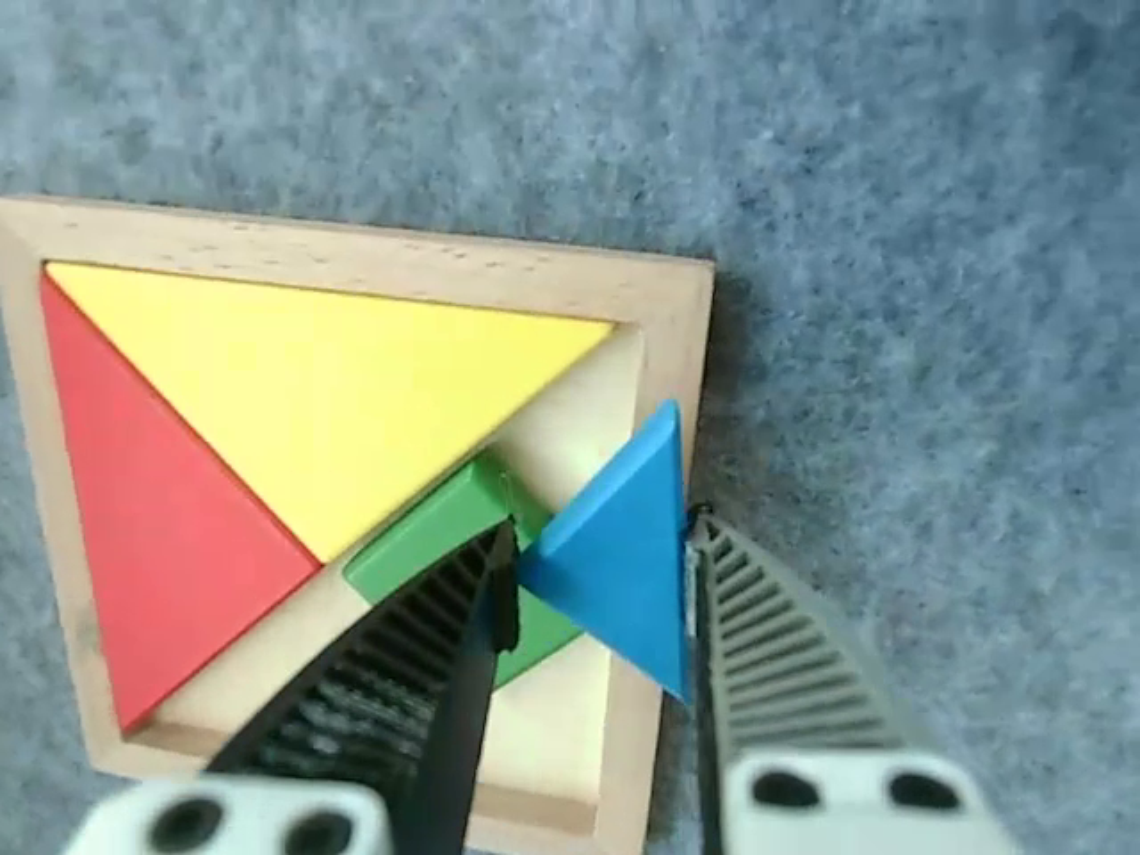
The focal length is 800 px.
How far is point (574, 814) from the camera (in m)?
0.160
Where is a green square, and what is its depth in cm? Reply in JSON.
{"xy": [481, 494], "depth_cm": 13.3}
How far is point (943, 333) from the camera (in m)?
0.120
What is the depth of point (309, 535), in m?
0.142
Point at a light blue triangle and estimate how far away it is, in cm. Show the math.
Position in the image: (602, 561)
Endpoints: (524, 554), (682, 551)
Apparent span = √((682 − 524)² + (554 − 551)²) = 158 px
Real span ≈ 2.3 cm
Distance = focal length × real span ÷ apparent span = 800 × 2.3 ÷ 158 = 11.6 cm
